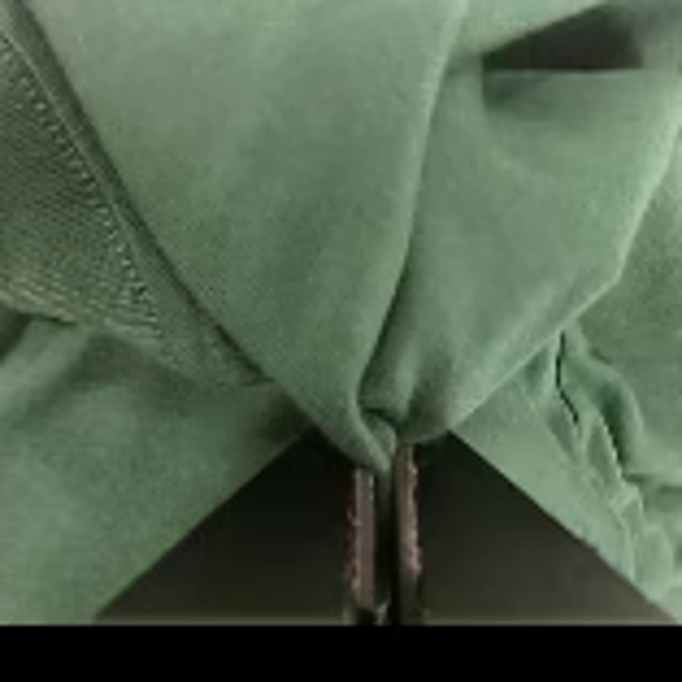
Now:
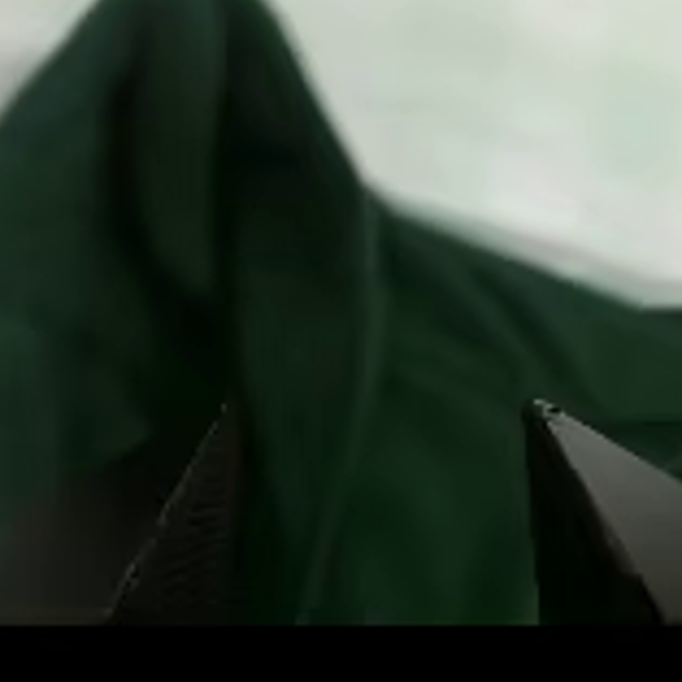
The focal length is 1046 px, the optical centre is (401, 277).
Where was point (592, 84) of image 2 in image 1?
out of view
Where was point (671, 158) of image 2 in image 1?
out of view
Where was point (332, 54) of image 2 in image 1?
out of view
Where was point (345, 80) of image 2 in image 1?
out of view
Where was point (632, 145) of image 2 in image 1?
out of view
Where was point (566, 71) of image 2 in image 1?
out of view
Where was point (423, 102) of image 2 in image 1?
out of view
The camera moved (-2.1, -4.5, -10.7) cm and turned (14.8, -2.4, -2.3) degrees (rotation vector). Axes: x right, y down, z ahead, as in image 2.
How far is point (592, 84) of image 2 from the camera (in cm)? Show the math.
Match in image 1: out of view, so can't triangulate
Depth by eye ≈ 33.9 cm
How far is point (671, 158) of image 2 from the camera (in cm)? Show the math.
Match in image 1: out of view, so can't triangulate
Depth by eye ≈ 36.0 cm
